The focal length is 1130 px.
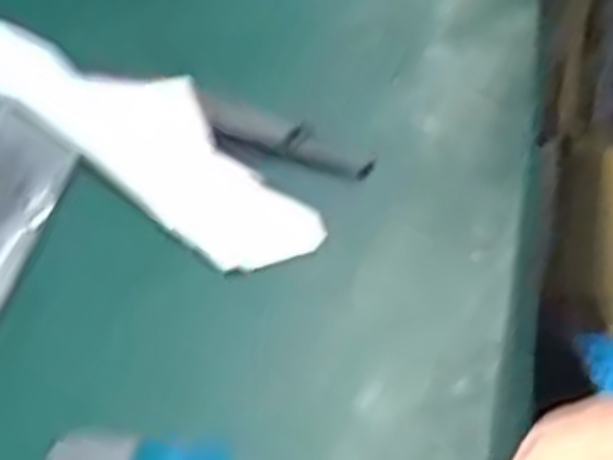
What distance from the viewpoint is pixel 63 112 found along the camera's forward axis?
14.69 inches

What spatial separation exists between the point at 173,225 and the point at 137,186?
0.02m

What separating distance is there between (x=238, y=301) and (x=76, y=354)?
49 millimetres

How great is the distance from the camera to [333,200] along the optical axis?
36.2 centimetres

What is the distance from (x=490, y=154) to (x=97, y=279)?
0.13 m

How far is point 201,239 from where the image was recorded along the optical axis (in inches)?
14.08

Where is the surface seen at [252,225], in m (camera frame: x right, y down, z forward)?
(-0.016, -0.001, 0.359)

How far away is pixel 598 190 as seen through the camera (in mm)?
609

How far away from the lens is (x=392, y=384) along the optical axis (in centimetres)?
33.1

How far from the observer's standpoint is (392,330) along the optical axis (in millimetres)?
341

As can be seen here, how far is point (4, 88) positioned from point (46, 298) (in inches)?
2.78

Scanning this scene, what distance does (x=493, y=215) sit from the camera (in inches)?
13.98

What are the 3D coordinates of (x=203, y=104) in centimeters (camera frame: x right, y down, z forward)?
(-3.1, -3.9, 37.2)

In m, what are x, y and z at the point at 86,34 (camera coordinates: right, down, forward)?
(-0.090, -0.081, 0.511)

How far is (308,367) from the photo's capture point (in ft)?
1.10

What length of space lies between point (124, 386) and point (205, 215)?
58 mm

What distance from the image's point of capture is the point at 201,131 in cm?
37.0
